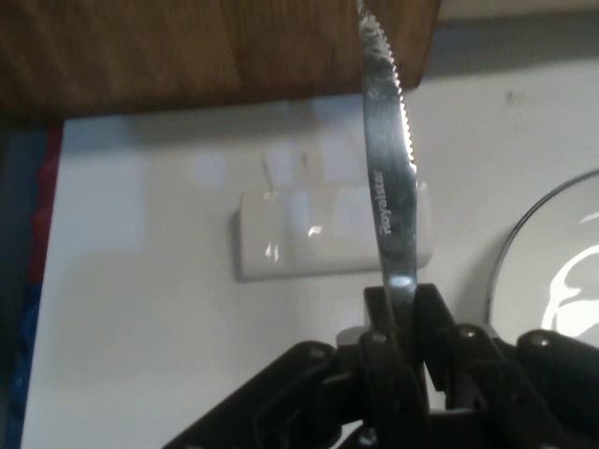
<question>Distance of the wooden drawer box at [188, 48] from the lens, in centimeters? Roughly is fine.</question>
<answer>30 centimeters</answer>
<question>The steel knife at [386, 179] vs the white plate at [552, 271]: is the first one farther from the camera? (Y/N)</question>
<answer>N</answer>
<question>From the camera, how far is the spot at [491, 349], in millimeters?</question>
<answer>130 millimeters</answer>
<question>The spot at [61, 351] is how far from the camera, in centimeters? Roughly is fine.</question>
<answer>30 centimeters</answer>
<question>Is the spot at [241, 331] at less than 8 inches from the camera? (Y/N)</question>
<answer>N</answer>
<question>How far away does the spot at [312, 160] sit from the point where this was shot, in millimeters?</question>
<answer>340 millimeters</answer>
